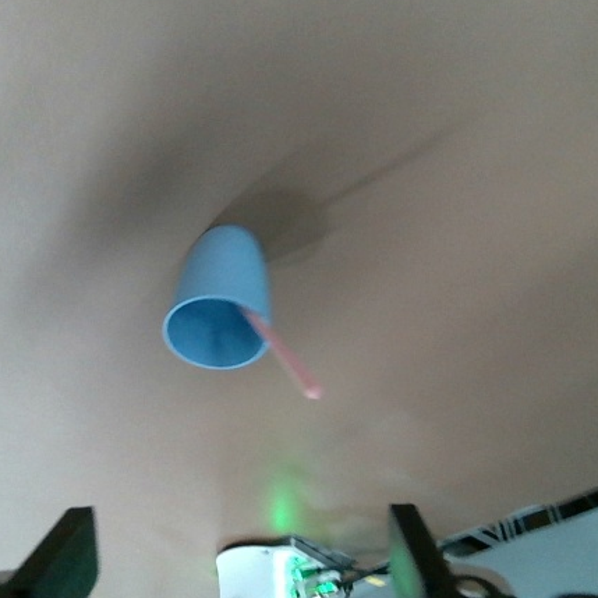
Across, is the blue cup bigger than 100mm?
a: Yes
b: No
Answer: b
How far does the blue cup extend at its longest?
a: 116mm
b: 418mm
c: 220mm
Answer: a
